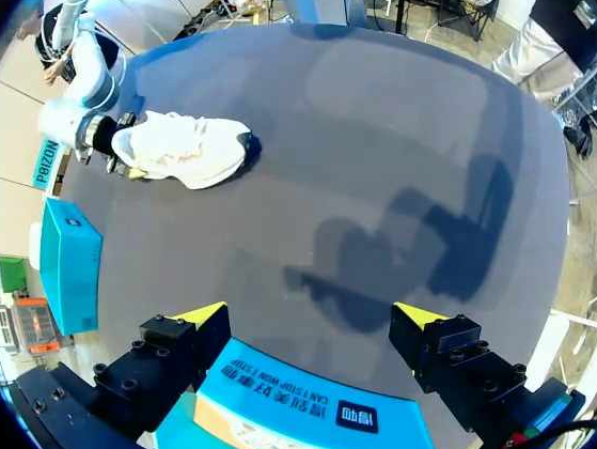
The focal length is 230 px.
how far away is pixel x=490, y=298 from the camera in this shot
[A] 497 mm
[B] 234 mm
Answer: B
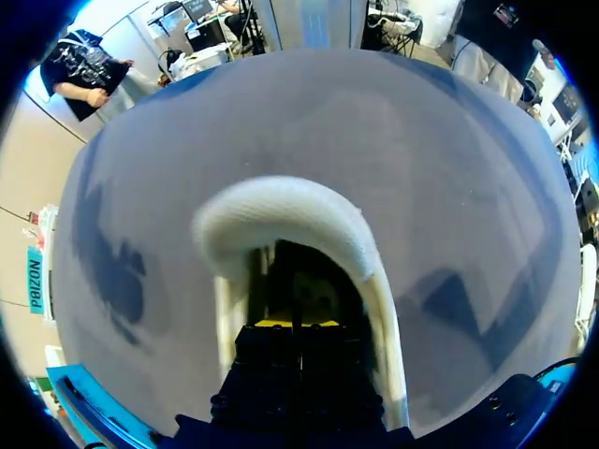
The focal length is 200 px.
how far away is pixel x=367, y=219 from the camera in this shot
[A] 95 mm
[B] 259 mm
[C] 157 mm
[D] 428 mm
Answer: C
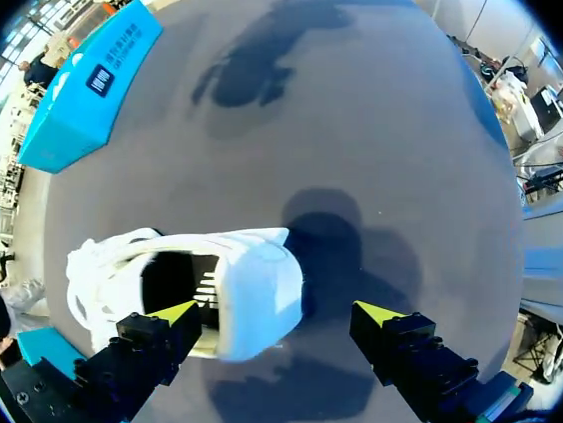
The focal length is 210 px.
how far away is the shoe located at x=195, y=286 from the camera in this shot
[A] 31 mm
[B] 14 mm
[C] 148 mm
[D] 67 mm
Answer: C
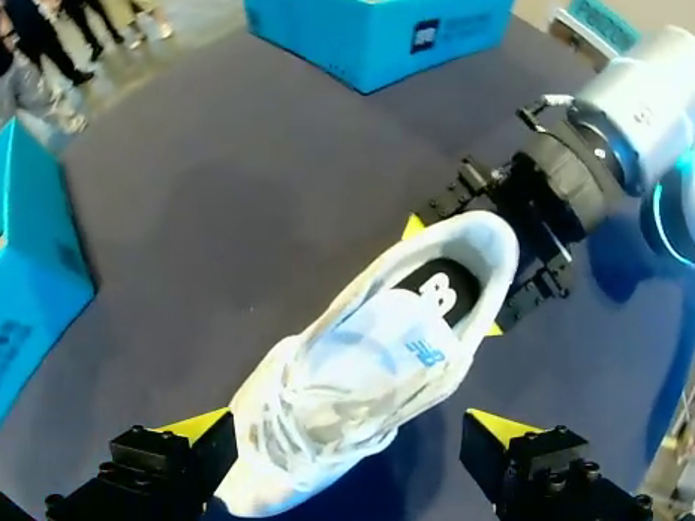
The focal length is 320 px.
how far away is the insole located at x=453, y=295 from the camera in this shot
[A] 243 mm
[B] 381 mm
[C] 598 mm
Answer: A
